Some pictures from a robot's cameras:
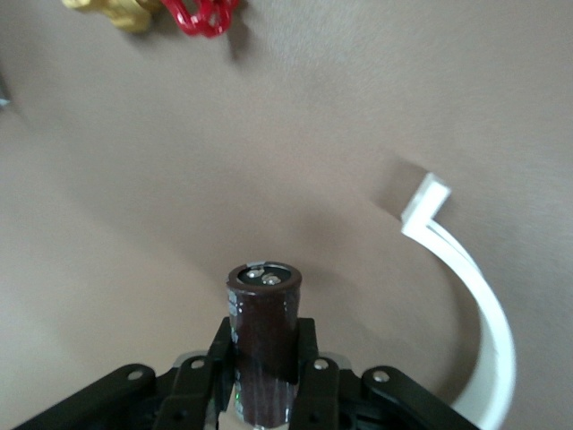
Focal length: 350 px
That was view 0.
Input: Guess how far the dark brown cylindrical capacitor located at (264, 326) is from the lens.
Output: 13.1 centimeters.
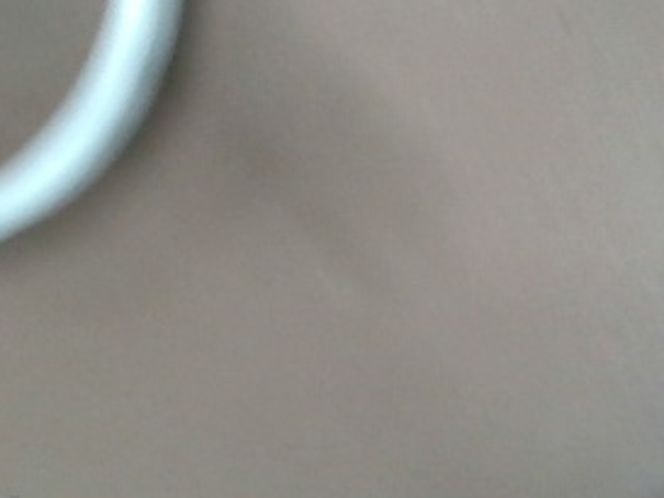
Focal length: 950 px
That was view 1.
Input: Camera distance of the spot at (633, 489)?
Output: 25.3 centimeters.
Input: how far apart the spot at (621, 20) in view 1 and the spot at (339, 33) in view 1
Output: 6.9 centimeters.
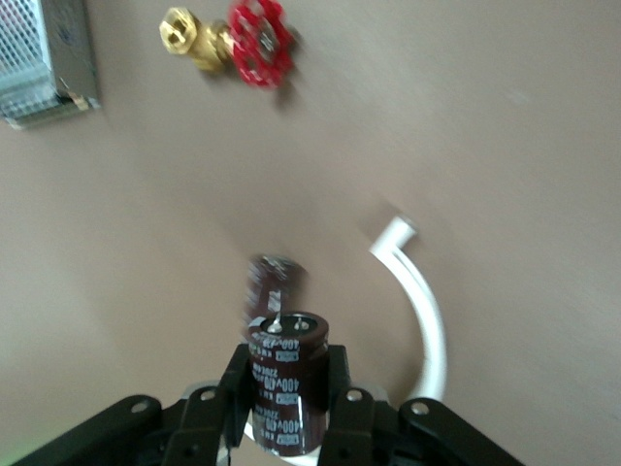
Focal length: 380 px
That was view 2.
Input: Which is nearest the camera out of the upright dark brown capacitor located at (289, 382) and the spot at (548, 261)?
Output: The upright dark brown capacitor located at (289, 382).
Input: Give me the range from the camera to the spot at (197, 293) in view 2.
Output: 28.4 centimeters.
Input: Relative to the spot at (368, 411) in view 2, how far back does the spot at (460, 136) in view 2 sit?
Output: 10.6 centimeters.
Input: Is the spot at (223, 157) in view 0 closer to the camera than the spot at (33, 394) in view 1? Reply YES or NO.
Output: YES.
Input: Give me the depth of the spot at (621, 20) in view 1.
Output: 22.5 centimeters.
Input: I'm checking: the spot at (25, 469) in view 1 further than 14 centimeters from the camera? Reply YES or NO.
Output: YES.
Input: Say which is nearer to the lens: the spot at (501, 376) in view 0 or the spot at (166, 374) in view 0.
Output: The spot at (166, 374) in view 0.
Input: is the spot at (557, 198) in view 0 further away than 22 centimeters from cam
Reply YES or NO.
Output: NO.
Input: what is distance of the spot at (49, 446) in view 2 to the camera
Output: 9.3 centimeters.
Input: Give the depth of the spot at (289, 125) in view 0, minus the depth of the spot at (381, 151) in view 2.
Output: -5.6 centimeters.
